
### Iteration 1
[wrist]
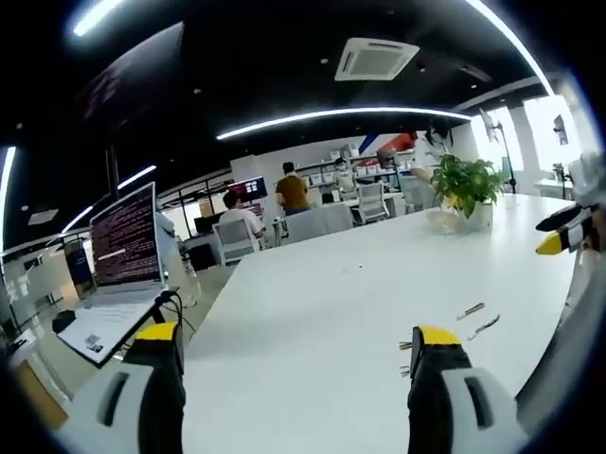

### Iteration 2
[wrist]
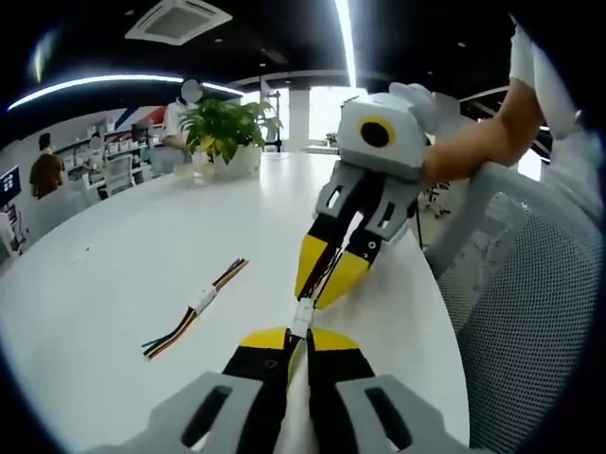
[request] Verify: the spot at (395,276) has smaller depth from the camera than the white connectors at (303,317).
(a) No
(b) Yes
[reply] (a) No
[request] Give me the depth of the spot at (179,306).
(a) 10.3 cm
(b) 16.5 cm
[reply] (b) 16.5 cm
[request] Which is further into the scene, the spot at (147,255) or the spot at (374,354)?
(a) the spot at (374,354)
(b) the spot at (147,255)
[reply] (b) the spot at (147,255)
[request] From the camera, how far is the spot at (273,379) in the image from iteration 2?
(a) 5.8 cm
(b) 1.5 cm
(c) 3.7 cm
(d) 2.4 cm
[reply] (a) 5.8 cm
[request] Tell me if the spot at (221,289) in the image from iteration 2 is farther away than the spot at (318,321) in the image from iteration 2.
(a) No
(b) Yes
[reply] (b) Yes
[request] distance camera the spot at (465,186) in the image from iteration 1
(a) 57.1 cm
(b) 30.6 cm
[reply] (a) 57.1 cm
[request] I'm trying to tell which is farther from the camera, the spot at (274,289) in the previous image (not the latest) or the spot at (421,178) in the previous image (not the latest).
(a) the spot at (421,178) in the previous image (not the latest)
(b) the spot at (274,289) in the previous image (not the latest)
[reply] (a) the spot at (421,178) in the previous image (not the latest)
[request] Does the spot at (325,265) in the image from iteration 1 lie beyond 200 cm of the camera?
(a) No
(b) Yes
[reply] (a) No
